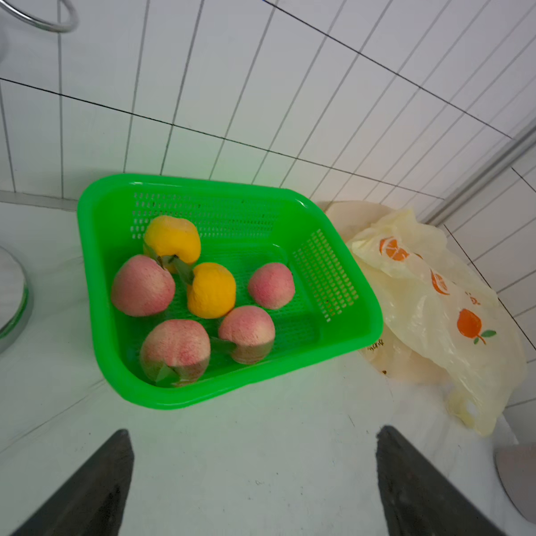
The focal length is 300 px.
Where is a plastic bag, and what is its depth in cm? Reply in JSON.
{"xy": [447, 317], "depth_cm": 45.2}
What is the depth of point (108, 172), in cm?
43.1
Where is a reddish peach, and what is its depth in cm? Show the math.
Pixel: (143, 283)
Endpoints: (118, 271), (167, 307)
Span in pixels = √((167 − 118)² + (307 − 271)²) = 61 px
Physical span ≈ 6.5 cm
Distance from the camera = focal length × physical span / span in pixels = 300 × 6.5 / 61 = 32.0 cm
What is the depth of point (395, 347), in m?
0.478
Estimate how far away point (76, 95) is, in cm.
34.9
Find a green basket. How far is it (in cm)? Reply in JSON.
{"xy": [259, 226], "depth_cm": 52.2}
